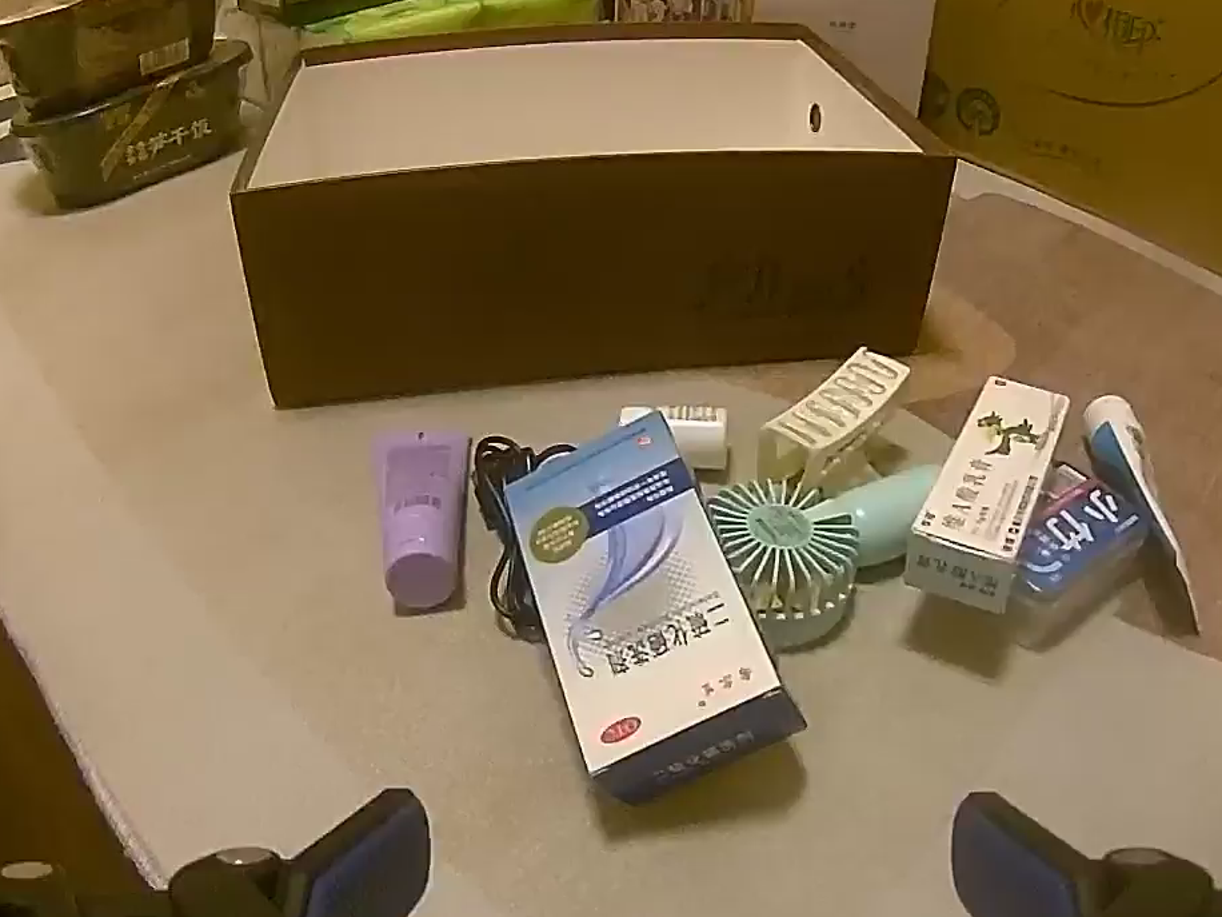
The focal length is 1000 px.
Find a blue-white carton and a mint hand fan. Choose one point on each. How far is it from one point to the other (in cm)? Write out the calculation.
Blue-white carton: pixel (643, 605), depth ≈ 31.7 cm
Mint hand fan: pixel (791, 549), depth ≈ 37.0 cm
Gap across the image ≈ 5.6 cm
Depth gap = 37.0 − 31.7 = 5.3 cm
Distance = √(gap across the image² + depth gap²) = √(5.6² + 5.3²) = 7.7 cm
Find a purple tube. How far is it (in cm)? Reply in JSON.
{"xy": [422, 518], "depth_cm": 38.1}
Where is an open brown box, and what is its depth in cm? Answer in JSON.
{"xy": [582, 278], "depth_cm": 45.4}
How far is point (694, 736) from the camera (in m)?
0.296
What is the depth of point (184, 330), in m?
0.516
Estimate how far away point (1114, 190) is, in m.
0.676
